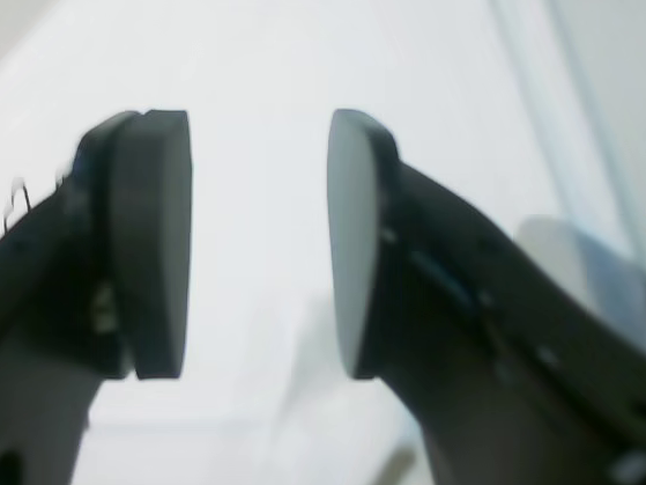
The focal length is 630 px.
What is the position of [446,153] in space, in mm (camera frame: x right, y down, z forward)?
(39, -29, 201)

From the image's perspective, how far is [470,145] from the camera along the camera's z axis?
0.197 meters

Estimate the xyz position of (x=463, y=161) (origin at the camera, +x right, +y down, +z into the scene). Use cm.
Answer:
(4.4, -2.6, 19.9)

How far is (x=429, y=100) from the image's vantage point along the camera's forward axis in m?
0.204

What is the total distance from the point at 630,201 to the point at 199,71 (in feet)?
0.564

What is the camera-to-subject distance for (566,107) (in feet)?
0.601

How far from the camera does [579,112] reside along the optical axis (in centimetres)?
18.2

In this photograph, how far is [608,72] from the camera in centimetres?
17.9

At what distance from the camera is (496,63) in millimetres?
192

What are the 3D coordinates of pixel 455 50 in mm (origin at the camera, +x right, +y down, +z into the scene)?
(42, -61, 198)

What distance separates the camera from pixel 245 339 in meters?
0.249

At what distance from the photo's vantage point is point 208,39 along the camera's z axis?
0.846 feet

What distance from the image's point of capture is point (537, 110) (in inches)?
7.35
